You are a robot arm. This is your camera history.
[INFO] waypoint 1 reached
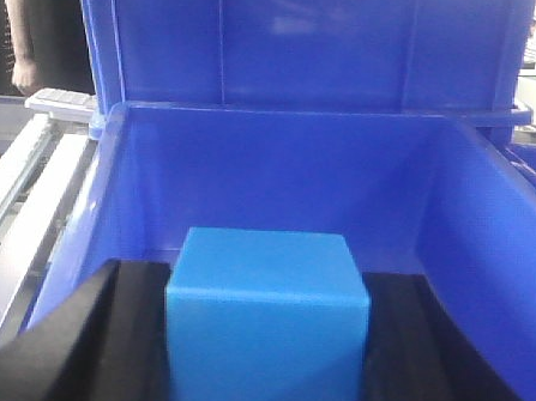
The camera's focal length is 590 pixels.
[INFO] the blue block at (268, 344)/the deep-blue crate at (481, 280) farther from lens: the deep-blue crate
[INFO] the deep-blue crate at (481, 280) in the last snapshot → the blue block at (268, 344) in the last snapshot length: 18 inches
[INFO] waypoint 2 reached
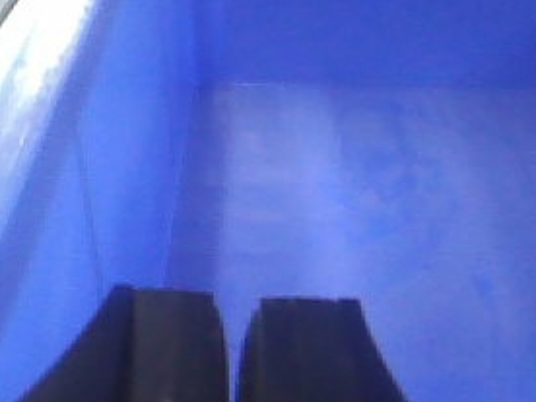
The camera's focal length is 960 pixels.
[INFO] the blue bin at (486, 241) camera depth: 19 inches
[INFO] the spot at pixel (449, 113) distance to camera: 23 inches
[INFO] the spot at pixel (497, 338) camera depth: 17 inches
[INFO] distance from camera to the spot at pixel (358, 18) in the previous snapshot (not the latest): 23 inches
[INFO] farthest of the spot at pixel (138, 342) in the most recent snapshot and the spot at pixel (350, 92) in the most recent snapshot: the spot at pixel (350, 92) in the most recent snapshot
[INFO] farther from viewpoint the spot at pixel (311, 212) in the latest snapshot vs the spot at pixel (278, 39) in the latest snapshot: the spot at pixel (278, 39) in the latest snapshot
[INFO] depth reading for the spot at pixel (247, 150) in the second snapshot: 21 inches
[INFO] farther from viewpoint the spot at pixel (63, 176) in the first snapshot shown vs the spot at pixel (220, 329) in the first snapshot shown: the spot at pixel (63, 176) in the first snapshot shown
